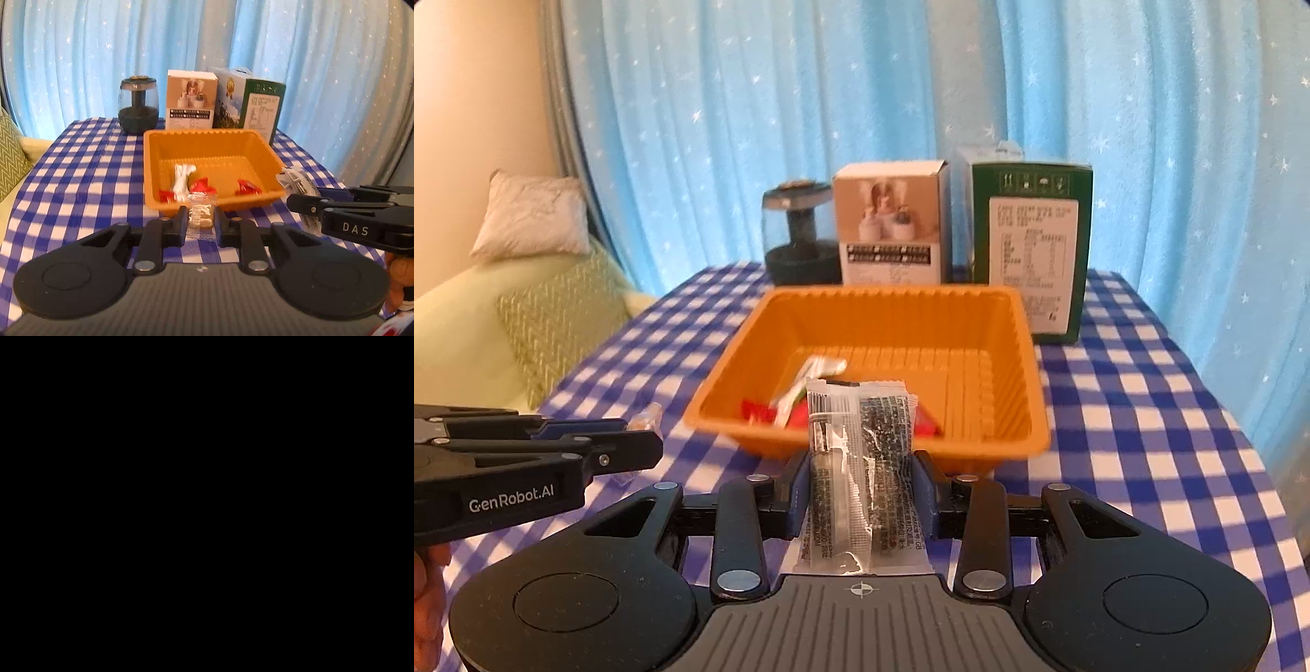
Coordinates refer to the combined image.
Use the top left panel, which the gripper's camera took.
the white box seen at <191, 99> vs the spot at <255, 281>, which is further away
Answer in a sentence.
I'd go with the white box seen at <191, 99>.
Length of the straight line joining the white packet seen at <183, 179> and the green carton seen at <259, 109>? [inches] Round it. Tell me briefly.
10 inches or so.
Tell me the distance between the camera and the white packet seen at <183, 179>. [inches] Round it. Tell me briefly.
14 inches or so.
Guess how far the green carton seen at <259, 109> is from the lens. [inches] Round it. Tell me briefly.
Roughly 18 inches.
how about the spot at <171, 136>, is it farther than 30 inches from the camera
no
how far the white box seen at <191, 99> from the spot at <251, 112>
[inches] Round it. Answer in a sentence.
I get 6 inches.
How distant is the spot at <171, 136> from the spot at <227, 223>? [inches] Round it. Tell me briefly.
About 13 inches, straight-line.
